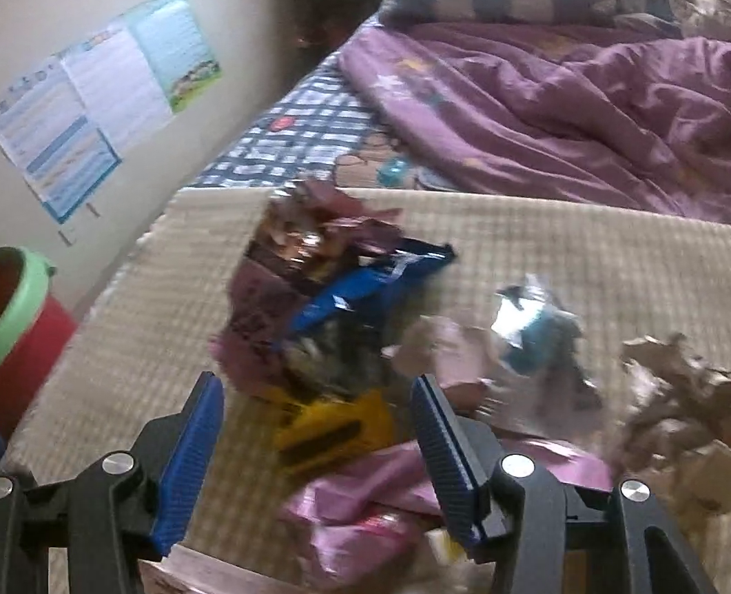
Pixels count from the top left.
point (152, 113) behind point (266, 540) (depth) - 1450 mm.
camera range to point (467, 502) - 74 mm.
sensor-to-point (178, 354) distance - 268 mm.
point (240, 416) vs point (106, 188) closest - Point (240, 416).
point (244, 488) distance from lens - 202 mm.
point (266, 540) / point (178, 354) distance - 144 mm.
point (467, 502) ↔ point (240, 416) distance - 183 mm.
